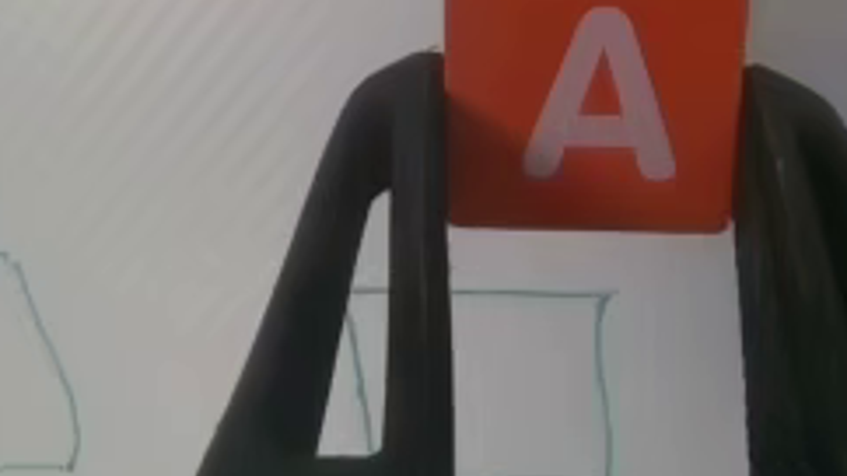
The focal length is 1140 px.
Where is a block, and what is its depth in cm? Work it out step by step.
Position in the image: (596, 19)
Edge pixels: (446, 80), (740, 80)
Span in the image = 740 - 446 = 294 px
True span ≈ 2.9 cm
Depth = focal length * true span / span in the image = 1140 * 2.9 / 294 = 11.2 cm
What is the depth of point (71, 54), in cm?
21.5
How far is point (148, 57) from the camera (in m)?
0.214
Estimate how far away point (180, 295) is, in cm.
22.8
